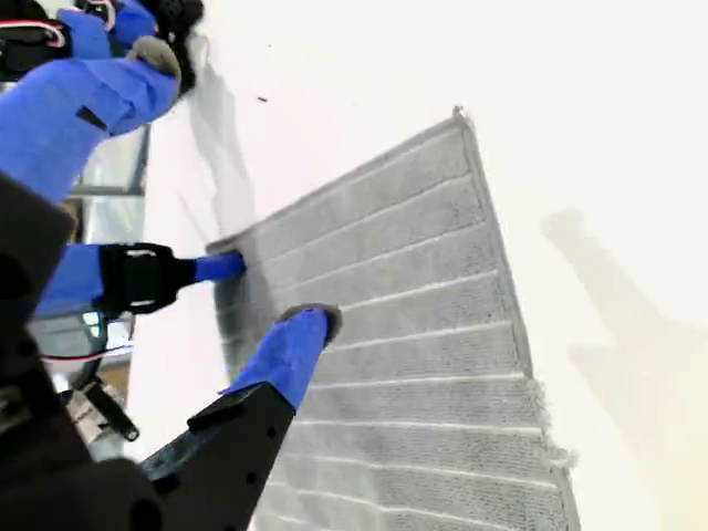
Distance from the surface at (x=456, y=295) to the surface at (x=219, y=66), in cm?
~32.7 cm.
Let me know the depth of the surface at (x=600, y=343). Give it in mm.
~210 mm.
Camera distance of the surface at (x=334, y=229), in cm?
~33.5 cm.
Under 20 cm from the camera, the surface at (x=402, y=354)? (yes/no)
No.
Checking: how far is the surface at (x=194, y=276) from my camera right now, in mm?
~395 mm.
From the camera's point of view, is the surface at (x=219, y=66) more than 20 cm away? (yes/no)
Yes.
